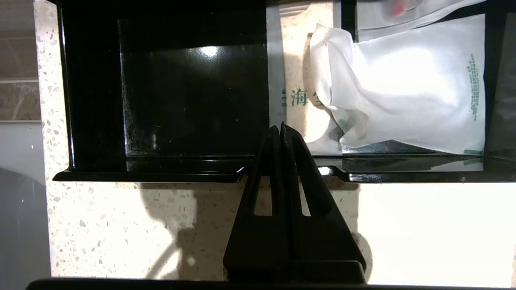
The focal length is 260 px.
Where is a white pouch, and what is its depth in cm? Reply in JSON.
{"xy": [400, 90], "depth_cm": 14.6}
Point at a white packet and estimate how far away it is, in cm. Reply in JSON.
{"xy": [379, 24], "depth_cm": 15.2}
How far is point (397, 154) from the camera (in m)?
0.16
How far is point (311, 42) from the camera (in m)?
0.15
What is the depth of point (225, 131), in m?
0.17
